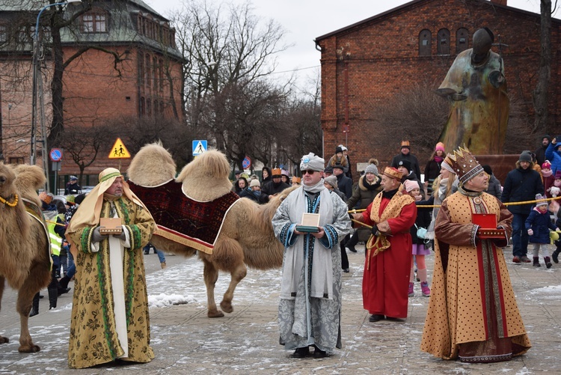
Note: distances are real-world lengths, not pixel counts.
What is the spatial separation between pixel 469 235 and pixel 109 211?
3.32m

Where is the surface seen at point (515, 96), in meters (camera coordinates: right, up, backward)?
(11.63, 4.48, -39.12)

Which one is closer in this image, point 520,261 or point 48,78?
point 520,261

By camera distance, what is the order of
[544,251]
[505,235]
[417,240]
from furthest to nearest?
1. [544,251]
2. [417,240]
3. [505,235]

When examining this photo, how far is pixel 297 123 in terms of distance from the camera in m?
58.4

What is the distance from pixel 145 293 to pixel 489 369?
318cm

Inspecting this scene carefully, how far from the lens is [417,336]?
827cm

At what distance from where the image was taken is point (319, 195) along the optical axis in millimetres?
7512

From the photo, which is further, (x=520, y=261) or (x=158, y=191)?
(x=520, y=261)

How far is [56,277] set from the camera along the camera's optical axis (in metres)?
11.9

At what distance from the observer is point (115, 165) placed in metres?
55.7

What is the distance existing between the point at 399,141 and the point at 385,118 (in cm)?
166

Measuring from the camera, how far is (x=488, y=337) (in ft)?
22.6

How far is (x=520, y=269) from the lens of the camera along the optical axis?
13.6 metres

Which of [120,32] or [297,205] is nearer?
[297,205]

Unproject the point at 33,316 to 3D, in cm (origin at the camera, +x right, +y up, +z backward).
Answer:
(-317, -165, -1016)

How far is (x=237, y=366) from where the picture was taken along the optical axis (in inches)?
279

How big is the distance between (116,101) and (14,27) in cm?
3150

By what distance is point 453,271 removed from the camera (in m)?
7.09

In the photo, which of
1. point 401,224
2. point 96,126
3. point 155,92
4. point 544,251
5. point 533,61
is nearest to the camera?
point 401,224

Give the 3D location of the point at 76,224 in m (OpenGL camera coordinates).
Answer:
(-1.89, -0.34, -7.34)

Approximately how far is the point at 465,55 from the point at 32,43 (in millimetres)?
17568

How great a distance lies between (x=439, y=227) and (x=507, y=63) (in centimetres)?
3472
